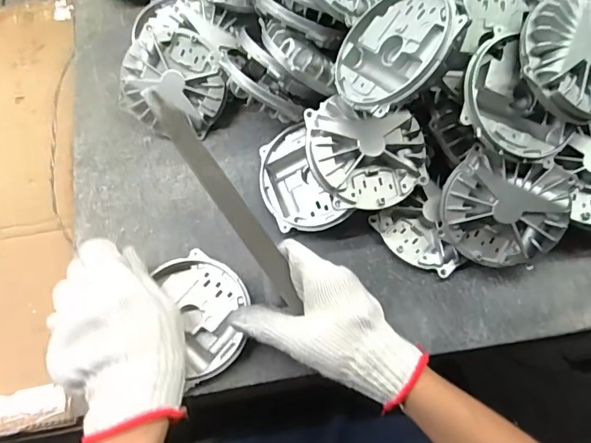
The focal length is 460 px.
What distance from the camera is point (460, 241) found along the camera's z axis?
0.426 m

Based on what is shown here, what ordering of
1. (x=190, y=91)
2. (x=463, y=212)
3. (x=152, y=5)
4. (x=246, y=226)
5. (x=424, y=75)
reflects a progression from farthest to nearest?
(x=152, y=5) → (x=190, y=91) → (x=463, y=212) → (x=246, y=226) → (x=424, y=75)

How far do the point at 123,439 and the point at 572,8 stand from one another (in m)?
0.486

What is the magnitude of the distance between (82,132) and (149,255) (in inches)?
6.68

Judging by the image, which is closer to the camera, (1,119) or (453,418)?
(453,418)

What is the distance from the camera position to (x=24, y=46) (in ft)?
2.097

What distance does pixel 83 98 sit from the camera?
532 millimetres

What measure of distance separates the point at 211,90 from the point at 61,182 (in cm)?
20.9

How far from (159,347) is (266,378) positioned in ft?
0.362

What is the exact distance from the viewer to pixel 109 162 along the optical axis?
1.636ft

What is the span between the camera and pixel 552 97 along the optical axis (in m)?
0.365

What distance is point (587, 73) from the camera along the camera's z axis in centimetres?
36.8

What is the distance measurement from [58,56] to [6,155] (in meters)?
0.159

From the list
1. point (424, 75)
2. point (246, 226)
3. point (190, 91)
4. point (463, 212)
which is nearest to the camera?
point (424, 75)

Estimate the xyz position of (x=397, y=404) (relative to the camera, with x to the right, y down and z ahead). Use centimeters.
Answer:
(8.0, 14.2, 36.0)

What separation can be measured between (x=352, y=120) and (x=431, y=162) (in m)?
0.105

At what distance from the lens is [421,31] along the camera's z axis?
1.162 ft

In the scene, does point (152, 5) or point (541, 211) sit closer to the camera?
point (541, 211)

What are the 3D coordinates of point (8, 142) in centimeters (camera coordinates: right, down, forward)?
(-36.6, -10.1, 58.5)

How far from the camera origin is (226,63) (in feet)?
1.438

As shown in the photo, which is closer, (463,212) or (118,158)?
(463,212)

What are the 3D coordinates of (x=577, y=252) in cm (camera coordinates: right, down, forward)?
(28.3, 3.1, 46.1)

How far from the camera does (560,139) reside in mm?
392
